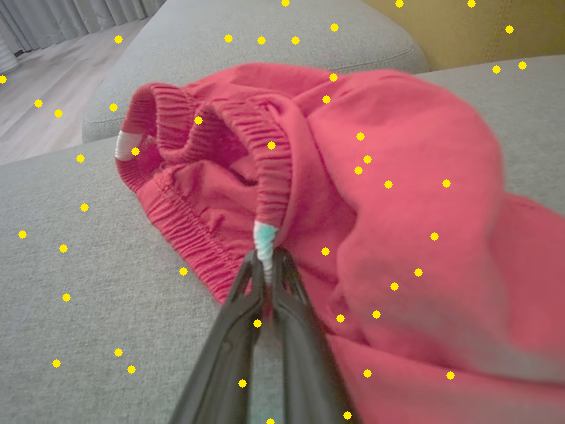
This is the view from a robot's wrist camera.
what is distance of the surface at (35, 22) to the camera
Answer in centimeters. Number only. 280.3
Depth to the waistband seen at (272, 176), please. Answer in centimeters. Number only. 9.6
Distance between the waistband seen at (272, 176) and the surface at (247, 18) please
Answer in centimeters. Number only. 57.2
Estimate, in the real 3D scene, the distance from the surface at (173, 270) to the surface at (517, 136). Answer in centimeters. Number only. 21.2
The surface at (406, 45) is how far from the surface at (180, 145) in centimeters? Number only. 44.4
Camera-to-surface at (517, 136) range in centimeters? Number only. 18.3
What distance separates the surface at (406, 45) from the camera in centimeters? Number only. 45.1
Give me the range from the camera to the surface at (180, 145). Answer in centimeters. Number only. 13.6
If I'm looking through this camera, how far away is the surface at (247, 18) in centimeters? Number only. 55.1
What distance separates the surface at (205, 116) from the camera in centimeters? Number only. 11.7
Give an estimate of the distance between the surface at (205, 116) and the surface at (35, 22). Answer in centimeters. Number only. 409.0
